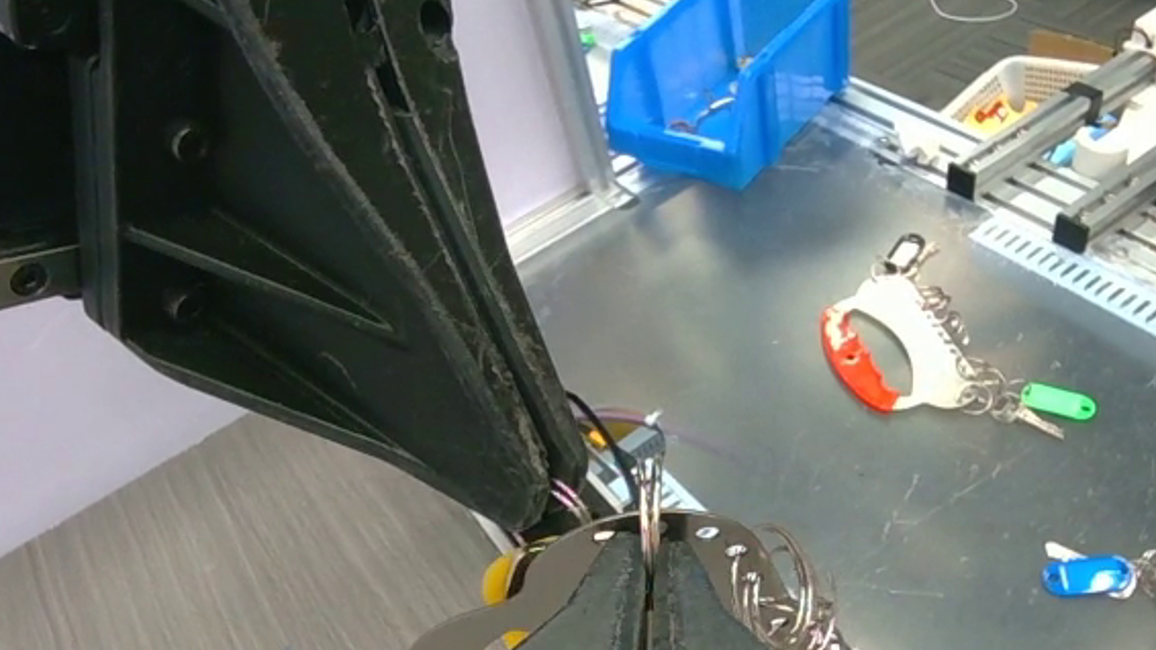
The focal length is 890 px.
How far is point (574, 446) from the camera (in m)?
0.150
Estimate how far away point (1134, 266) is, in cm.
68.0
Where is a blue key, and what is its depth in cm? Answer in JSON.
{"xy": [1095, 575], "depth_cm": 52.0}
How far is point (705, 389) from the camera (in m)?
0.686
